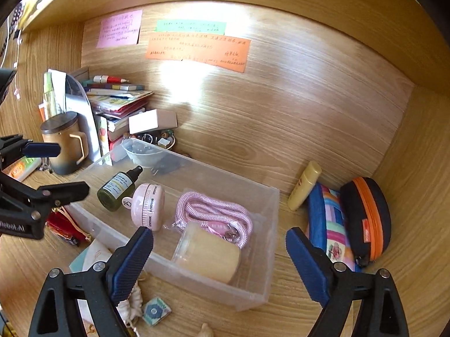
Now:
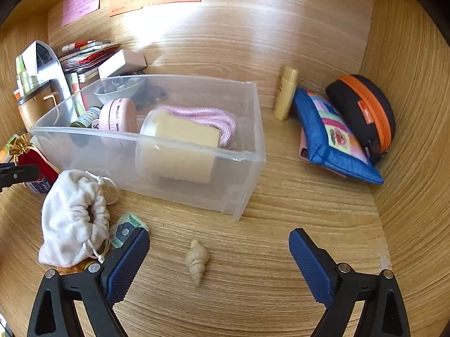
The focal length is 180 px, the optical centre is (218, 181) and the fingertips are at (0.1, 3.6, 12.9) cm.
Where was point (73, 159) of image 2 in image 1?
[101, 230]
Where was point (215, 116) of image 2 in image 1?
[234, 213]
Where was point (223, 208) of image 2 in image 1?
[229, 303]
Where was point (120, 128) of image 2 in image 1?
[153, 223]
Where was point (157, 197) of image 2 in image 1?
[179, 286]
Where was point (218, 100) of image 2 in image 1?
[241, 195]
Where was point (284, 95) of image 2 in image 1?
[301, 191]
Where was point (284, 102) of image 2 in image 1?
[299, 197]
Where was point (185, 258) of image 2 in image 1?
[196, 335]
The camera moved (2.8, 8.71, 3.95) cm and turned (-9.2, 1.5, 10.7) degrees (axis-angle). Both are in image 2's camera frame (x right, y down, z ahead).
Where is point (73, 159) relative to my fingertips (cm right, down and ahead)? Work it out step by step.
Match in image 1: (101, 230)
Lens distortion: too large to triangulate
Estimated depth ≈ 14.5 cm
Right of the camera ≈ -15.6 cm
Down from the camera ≈ -2.4 cm
From the fingertips = (right, down, depth) - fingertips = (-15.6, -2.4, 14.5) - (0.1, 3.6, 12.9) = (-15.7, -6.0, 1.6) cm
Between the fingers? no
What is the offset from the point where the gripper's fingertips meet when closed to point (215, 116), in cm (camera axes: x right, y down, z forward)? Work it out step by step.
Match in image 1: (234, 213)
Lens distortion: small
With the camera's turn undone = (234, 213) rotated by (9.2, -1.5, -10.7) degrees = (232, 181)
Disparity in y = 181 - 116 = 65 px
Pixels from centre = 181 - 181 = 0 px
Depth = (focal length * move down - pixels from centre * move ahead) / disparity = (180 * 8.71 - 0 * 3.95) / 65 = (1567.8 - 0) / 65 = 1567.8 / 65 = 24.1 cm
Right of the camera ≈ -0.5 cm
Down from the camera ≈ -9.2 cm
From the fingertips = (right, down, depth) - fingertips = (-0.5, -9.2, 24.1) - (0.1, 3.6, 12.9) = (-0.6, -12.8, 11.2) cm
Between the fingers? no
